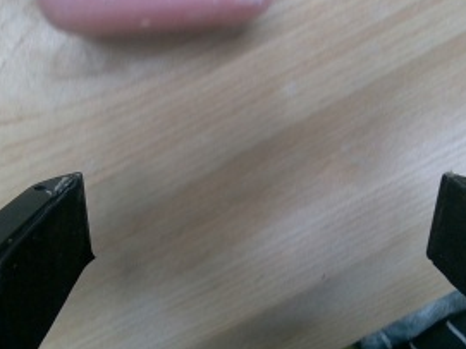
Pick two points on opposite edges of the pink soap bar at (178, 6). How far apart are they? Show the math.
Real size: about 4.9 cm
Edge pixels: (40, 6), (267, 6)
Apparent size = 267 - 40 = 227 px
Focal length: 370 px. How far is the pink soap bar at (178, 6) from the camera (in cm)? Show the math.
Distance from the camera = focal length * real size / apparent size = 370 * 4.9 / 227 = 8.0 cm
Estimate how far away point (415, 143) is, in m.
0.12
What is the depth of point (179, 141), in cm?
11.2
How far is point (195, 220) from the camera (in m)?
0.12
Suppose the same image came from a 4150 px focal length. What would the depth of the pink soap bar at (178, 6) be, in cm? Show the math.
Distance from the camera = focal length * real size / apparent size = 4150 * 4.9 / 227 = 89.6 cm
